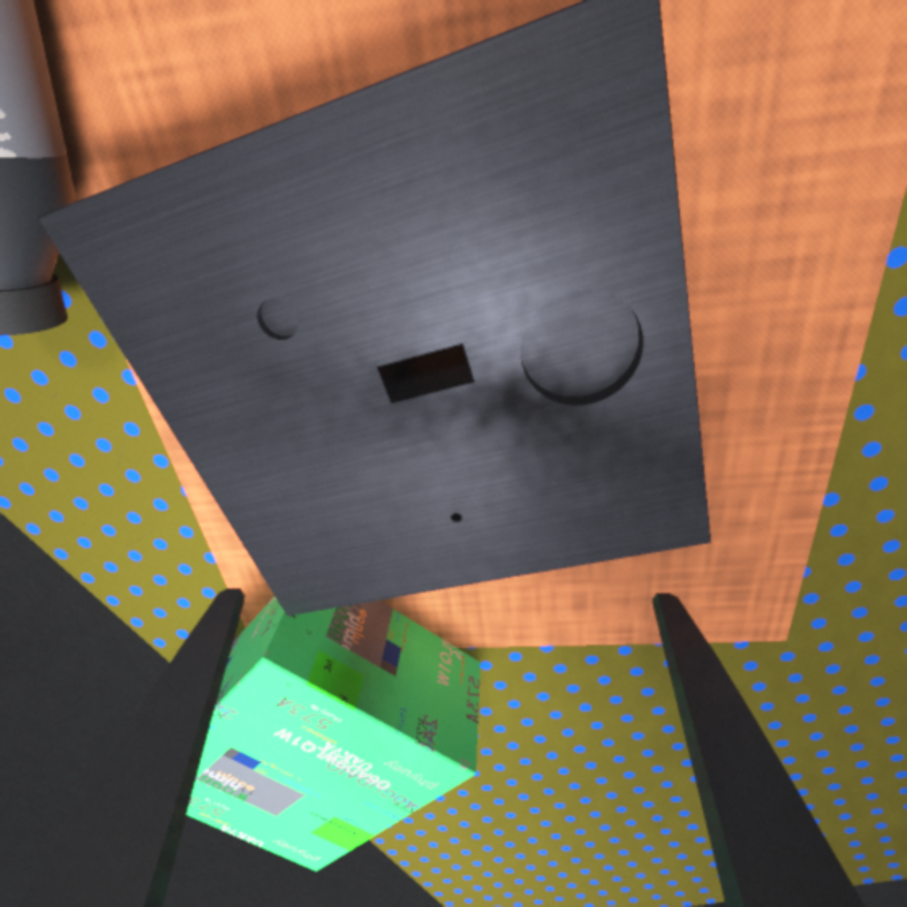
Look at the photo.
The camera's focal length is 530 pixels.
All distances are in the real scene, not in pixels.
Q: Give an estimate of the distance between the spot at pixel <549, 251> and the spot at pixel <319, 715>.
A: 18.9 centimeters
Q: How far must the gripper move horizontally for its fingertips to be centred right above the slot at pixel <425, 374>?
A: 3.5 centimeters
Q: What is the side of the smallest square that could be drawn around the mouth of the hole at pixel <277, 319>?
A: 1.2 centimeters
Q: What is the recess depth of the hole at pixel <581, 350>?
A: 0.6 centimeters
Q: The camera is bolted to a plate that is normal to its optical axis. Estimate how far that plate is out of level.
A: 30 degrees
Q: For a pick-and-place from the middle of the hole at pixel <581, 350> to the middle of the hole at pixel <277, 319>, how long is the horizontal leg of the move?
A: 8.5 centimeters
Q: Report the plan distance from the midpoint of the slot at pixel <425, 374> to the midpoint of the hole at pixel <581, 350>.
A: 4.4 centimeters
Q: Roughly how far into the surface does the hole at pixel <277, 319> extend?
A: 0.4 centimeters
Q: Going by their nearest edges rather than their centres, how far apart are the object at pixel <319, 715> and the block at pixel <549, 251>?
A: 0.5 centimeters
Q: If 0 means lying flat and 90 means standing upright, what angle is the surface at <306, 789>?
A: 0 degrees
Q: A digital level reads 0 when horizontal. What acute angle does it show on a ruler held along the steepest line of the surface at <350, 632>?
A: 90 degrees
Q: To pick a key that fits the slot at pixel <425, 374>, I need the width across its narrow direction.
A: 1.2 centimeters
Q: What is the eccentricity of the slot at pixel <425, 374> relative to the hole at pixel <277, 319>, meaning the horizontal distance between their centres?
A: 4.4 centimeters
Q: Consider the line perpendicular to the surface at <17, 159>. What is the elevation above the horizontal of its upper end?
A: 20 degrees
